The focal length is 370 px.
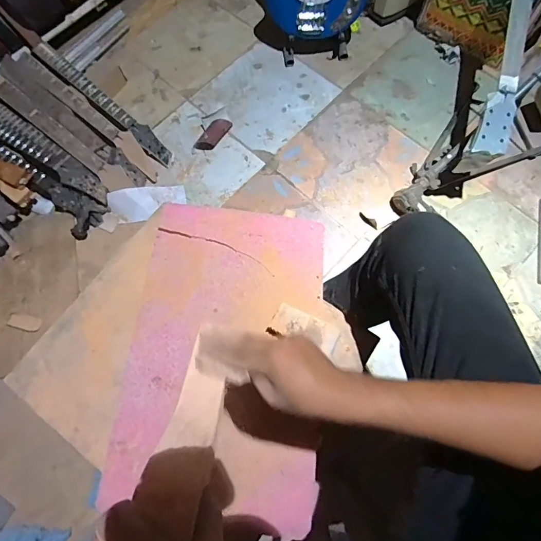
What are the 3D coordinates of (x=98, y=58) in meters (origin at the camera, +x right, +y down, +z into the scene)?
(-0.635, -0.790, 1.321)

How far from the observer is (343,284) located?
2.170 ft

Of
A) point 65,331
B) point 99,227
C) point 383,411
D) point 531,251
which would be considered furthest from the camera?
point 99,227

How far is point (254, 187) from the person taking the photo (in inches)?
46.50

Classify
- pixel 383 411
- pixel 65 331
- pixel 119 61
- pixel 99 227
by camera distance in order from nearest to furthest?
pixel 383 411 → pixel 65 331 → pixel 99 227 → pixel 119 61

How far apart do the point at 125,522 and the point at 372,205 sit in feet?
3.473

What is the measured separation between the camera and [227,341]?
41.9 centimetres

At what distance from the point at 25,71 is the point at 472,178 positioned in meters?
1.527

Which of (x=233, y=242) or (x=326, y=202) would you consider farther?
(x=326, y=202)

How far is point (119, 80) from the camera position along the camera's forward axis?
1.300 meters

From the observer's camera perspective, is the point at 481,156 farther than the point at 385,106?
No

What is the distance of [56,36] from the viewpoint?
1.293 meters

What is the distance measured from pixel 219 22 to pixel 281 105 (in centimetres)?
45.7

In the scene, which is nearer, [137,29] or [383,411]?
[383,411]

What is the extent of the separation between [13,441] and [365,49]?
1698 millimetres

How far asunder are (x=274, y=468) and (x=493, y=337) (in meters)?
0.383

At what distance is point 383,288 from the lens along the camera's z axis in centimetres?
51.3

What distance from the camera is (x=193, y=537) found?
269 millimetres

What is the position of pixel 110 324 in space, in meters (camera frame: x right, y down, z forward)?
(-0.302, 0.098, 0.694)

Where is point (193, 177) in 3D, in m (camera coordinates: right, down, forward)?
(-0.257, -0.316, 1.212)

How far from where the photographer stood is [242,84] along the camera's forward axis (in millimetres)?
1299

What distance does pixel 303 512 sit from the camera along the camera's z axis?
578 mm

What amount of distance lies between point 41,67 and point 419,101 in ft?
4.289
